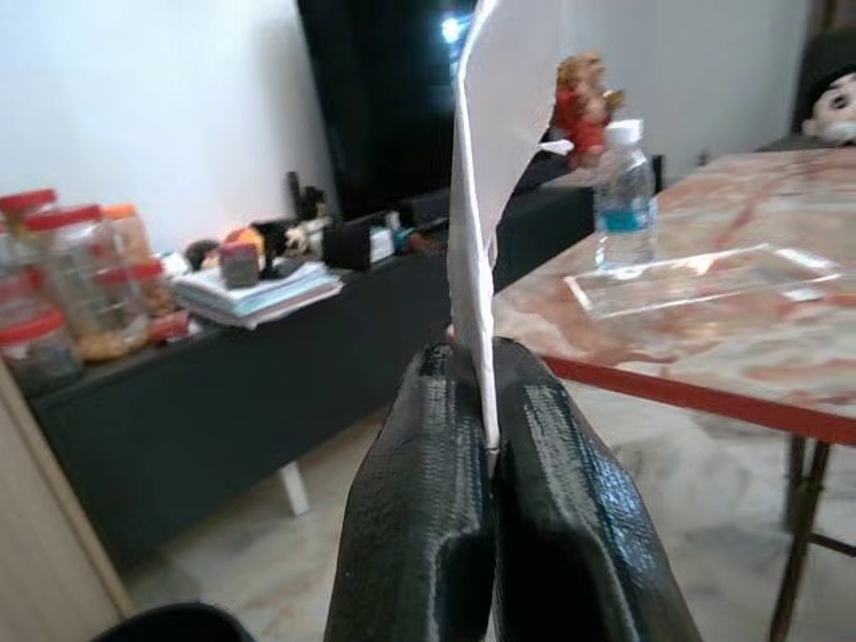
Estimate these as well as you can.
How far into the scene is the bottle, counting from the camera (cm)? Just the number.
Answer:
47.8
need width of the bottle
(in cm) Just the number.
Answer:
5.0
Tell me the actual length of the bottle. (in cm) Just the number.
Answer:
12.8
